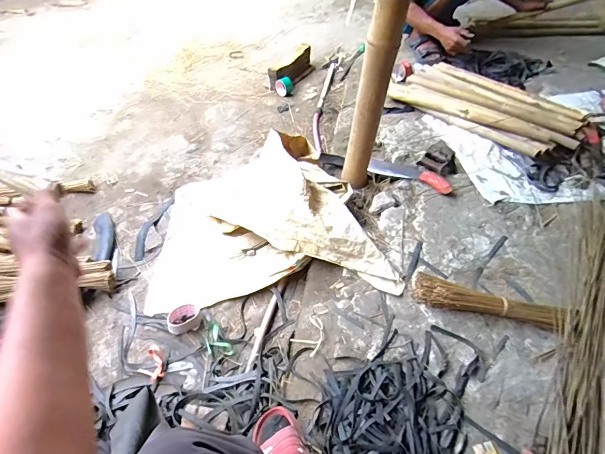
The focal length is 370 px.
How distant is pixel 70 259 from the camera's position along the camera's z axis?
37.1cm

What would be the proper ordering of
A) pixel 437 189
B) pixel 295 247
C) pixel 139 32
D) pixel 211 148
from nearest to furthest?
pixel 295 247 → pixel 437 189 → pixel 211 148 → pixel 139 32

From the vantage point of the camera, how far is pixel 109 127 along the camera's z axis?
64.69 inches

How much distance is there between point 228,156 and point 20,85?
131.8cm

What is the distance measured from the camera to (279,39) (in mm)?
2051

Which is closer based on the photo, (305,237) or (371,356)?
(371,356)

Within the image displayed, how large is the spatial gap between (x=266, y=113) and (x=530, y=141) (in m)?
1.003

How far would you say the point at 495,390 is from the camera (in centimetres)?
84.4

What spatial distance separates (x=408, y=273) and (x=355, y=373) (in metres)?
0.306

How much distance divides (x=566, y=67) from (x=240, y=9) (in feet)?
5.729

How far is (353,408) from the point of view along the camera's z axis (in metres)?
0.794

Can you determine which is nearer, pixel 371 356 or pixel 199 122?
pixel 371 356

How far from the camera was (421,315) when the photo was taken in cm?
94.1

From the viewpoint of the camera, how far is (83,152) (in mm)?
1527

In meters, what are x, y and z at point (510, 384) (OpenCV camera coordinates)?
(0.454, 0.346, 0.859)

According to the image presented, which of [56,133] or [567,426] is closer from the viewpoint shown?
[567,426]

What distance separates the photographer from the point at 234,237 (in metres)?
1.195

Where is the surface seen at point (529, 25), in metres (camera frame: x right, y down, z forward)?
(0.953, -0.855, 1.661)

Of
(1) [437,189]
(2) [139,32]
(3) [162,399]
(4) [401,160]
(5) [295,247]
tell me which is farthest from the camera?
(2) [139,32]

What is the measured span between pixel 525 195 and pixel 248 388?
100.2 cm

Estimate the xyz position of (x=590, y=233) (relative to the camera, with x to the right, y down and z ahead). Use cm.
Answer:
(77.6, 1.9, 108.0)

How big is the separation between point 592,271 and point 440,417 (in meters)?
0.569

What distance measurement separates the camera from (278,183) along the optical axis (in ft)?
3.578
